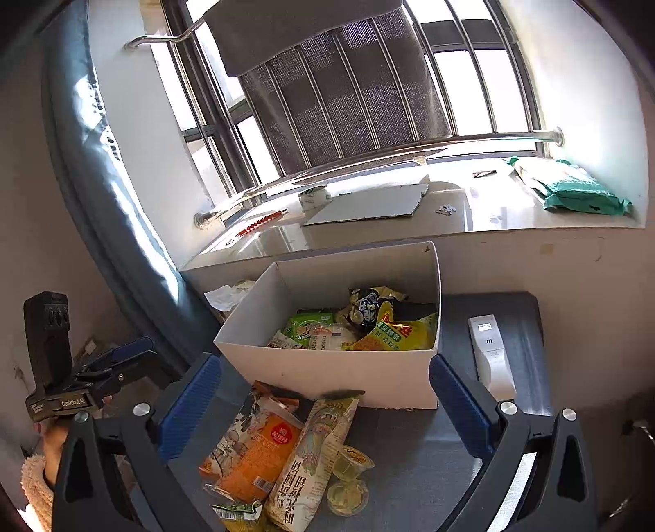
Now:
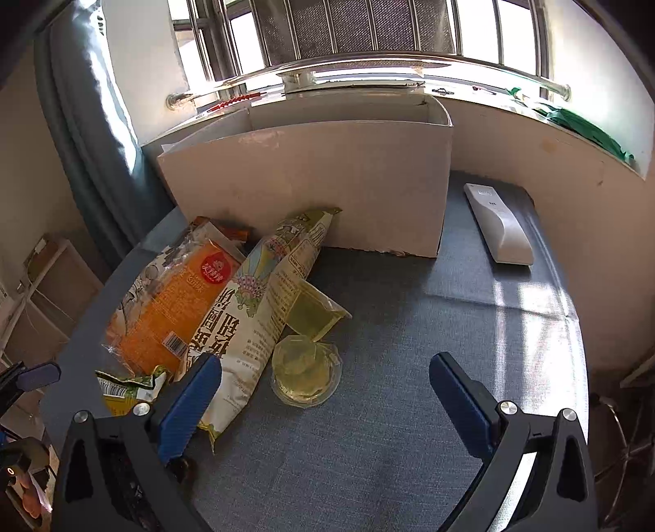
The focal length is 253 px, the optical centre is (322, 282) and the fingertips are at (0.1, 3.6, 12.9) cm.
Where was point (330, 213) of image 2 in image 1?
[357, 398]
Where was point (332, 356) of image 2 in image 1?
[363, 487]
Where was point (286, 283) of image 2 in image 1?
[331, 447]
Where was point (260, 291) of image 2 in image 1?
[316, 460]
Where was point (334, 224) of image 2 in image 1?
[360, 400]
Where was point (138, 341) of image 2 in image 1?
[235, 483]
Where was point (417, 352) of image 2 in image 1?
[419, 482]
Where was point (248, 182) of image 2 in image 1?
[294, 374]
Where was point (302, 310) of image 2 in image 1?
[343, 464]
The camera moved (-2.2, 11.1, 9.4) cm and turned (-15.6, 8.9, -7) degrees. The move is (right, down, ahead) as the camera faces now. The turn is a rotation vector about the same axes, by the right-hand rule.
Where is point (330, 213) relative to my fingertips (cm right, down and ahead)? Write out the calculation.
Same point in image 1: (357, 398)
Lens distortion: too large to triangulate
Depth: about 19.7 cm
Right of the camera: about 0.7 cm
Down from the camera: about -5.6 cm
From the fingertips = (right, down, depth) - fingertips = (0.7, -5.6, 19.7) - (0.1, 3.6, 12.9) = (0.6, -9.2, 6.8) cm
Between the fingers? no
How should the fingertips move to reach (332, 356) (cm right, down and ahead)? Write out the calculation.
Same point in image 1: (363, 487)
Lens distortion: too large to triangulate
Depth: about 16.5 cm
Right of the camera = (x - centre x) * depth / focal length = (332 - 322) * 16.5 / 253 = 0.7 cm
Down from the camera = (y - centre y) * depth / focal length = (356 - 282) * 16.5 / 253 = 4.8 cm
From the fingertips = (right, down, depth) - fingertips = (0.7, 4.8, 16.5) - (0.1, 3.6, 12.9) = (0.6, 1.2, 3.6) cm
Between the fingers? no
